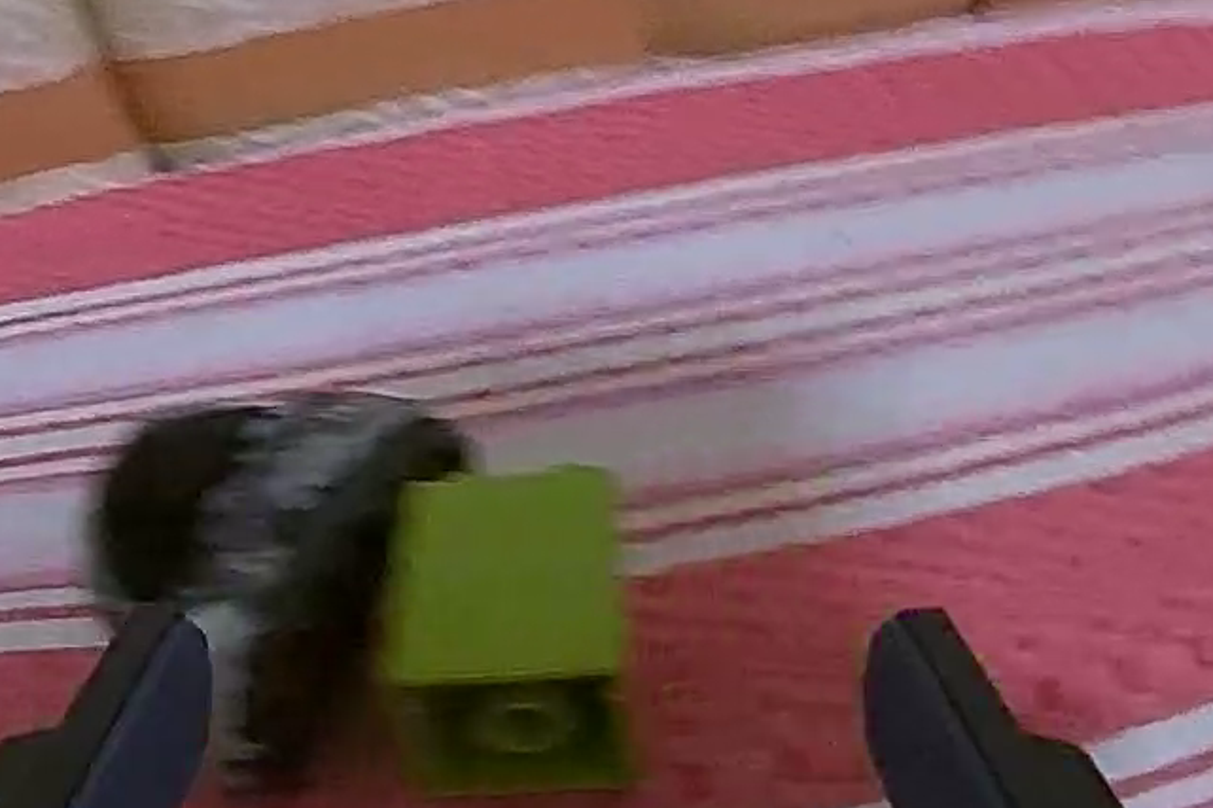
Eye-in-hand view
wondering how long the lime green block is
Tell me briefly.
At full length, the lime green block measures close to 4.8 centimetres.
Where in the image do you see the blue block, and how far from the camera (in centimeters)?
This photo doesn't show any blue block.
